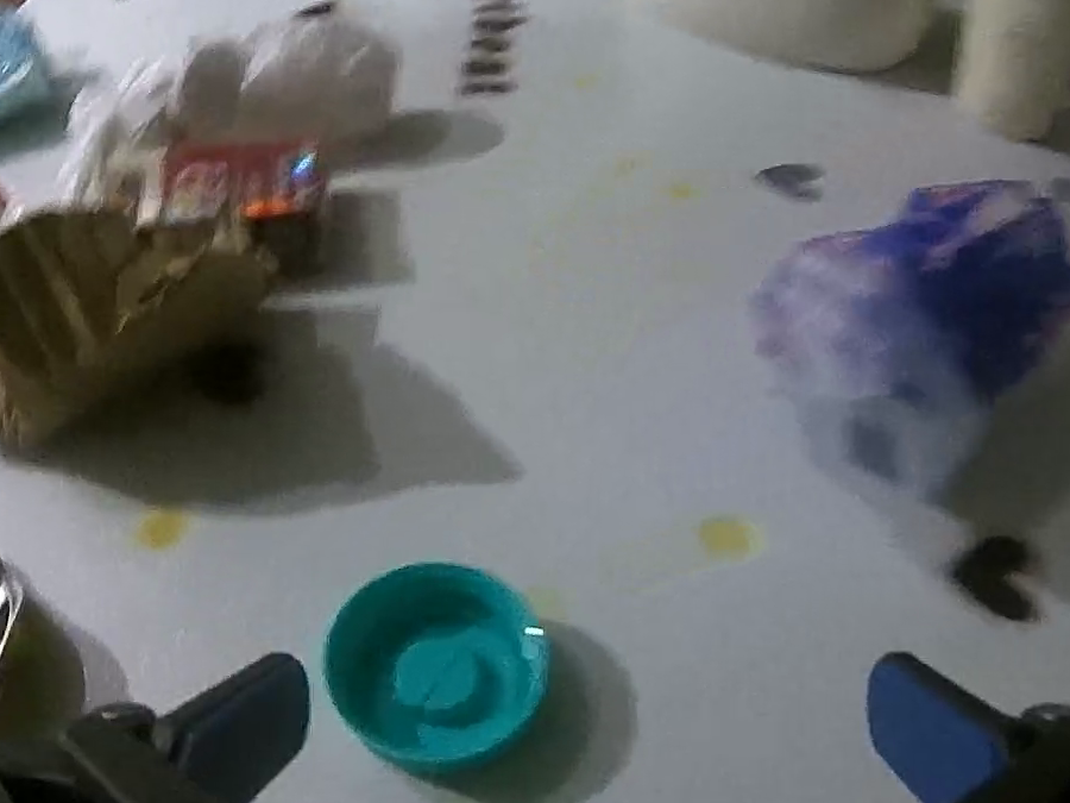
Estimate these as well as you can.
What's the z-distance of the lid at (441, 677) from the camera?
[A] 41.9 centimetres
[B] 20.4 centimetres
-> B
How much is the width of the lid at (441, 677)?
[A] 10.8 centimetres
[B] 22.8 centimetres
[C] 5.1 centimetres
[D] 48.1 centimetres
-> C
